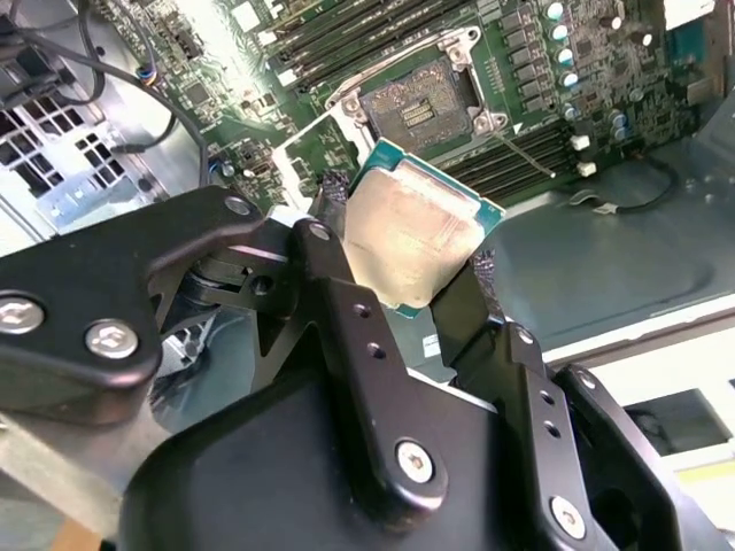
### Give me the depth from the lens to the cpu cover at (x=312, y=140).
Roughly 0.306 m from the viewpoint.

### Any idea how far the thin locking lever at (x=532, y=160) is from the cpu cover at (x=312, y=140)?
Around 0.148 m, point to point.

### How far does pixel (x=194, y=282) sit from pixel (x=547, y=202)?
My estimate is 0.282 m.

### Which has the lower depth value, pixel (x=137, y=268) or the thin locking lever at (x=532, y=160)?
Pixel (x=137, y=268), I think.

